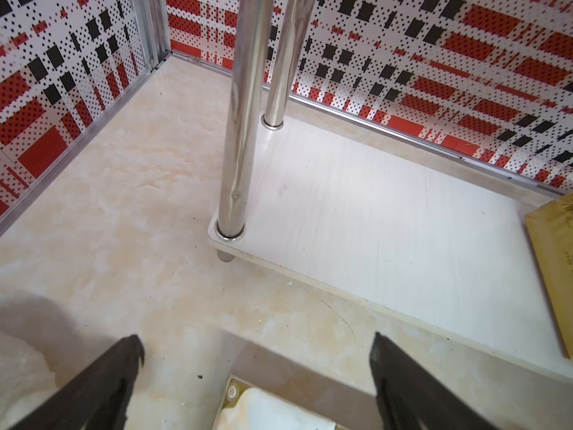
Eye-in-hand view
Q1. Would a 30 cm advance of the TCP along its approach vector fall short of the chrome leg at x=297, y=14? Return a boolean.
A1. False

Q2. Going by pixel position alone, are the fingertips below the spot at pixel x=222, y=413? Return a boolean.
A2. False

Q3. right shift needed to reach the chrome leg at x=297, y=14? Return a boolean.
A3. True

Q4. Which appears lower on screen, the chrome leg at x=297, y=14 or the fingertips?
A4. The fingertips

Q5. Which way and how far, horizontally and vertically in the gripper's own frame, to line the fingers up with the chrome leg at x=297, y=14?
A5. Right 4.1 cm / up 13.9 cm

